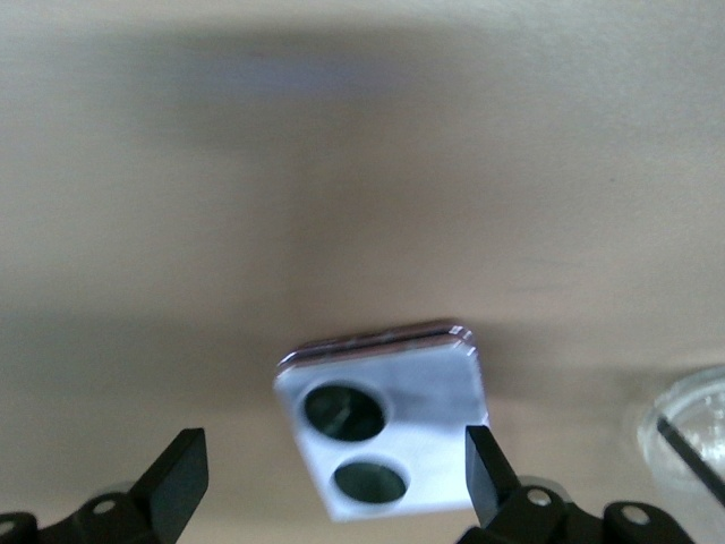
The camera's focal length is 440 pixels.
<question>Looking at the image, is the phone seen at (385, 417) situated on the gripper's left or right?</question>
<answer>right</answer>
